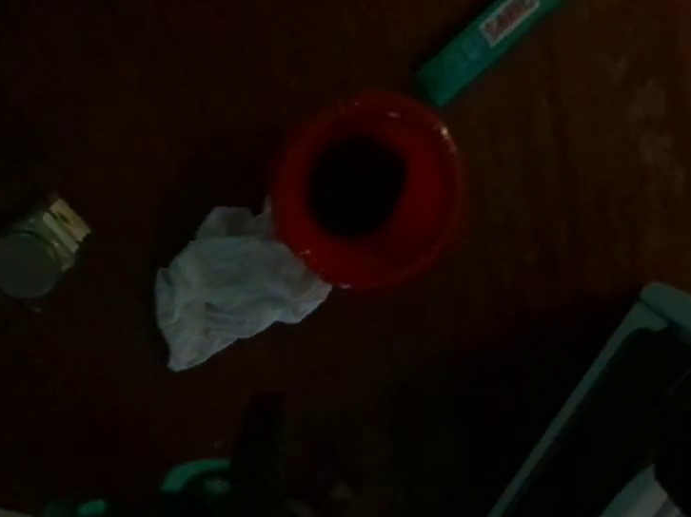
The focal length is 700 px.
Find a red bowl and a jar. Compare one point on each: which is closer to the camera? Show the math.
Red bowl: pixel (425, 204), depth ≈ 55.0 cm
Jar: pixel (61, 231), depth ≈ 47.5 cm
Depths: 47.5 < 55.0
Closer: jar
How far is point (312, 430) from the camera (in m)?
0.652
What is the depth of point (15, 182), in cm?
52.1
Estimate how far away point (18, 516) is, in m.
0.646
